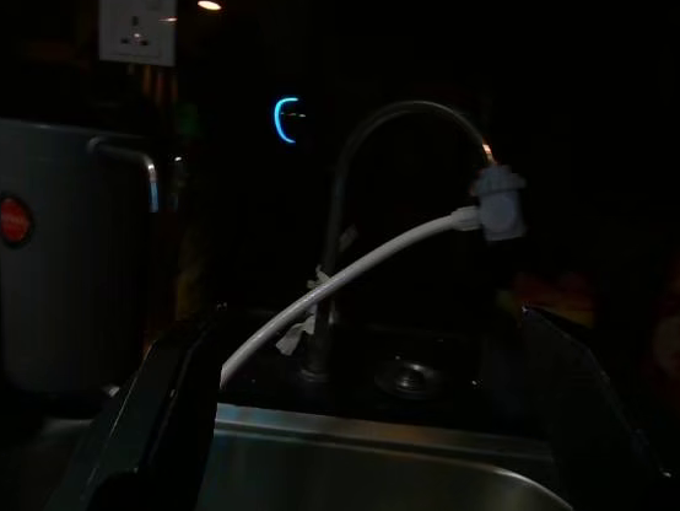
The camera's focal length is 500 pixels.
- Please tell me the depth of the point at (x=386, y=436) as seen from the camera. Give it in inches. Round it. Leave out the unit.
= 19
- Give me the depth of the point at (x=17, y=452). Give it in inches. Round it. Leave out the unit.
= 16
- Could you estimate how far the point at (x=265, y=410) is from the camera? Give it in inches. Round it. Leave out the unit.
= 19
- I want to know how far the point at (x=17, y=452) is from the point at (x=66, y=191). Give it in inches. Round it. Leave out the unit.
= 9
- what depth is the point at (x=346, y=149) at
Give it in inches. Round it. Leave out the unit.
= 18
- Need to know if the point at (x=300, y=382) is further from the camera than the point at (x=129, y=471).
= Yes
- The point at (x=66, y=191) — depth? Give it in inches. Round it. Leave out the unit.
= 16
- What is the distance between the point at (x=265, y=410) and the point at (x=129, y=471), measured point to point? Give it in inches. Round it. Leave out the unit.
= 17
